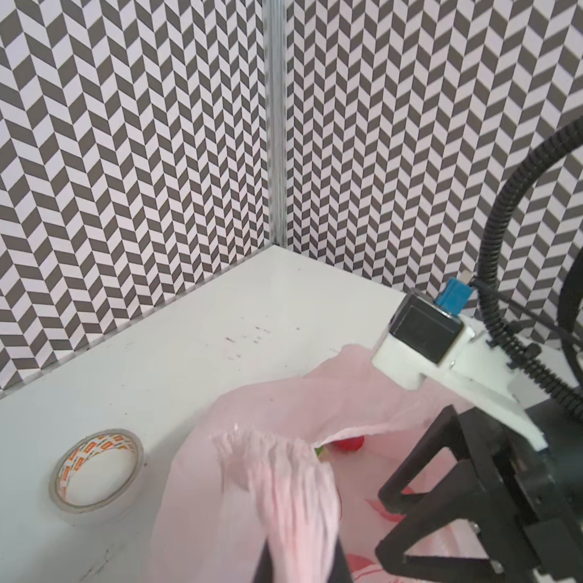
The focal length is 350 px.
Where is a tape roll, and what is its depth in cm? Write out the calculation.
Position in the image: (97, 472)
Opposite edges: (60, 458), (140, 486)
Size in pixels = sqrt((140 - 60)^2 + (486 - 458)^2) = 85 px
Physical size ≈ 9.4 cm
Distance from the camera = focal length * physical size / size in pixels = 350 * 9.4 / 85 = 38.7 cm
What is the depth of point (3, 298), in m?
0.46
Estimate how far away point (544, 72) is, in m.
0.49
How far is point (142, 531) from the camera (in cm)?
34.7
